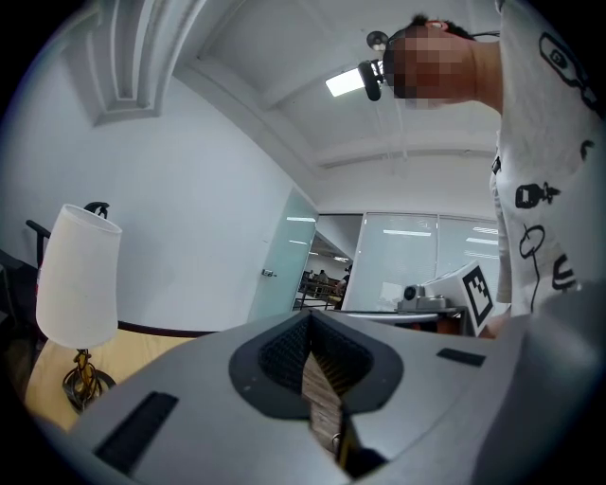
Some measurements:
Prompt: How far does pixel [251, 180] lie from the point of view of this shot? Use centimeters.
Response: 164.3

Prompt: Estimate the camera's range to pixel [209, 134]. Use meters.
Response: 1.159

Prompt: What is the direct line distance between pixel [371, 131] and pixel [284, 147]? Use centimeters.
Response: 146.4

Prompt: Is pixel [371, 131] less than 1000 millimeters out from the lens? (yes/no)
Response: no

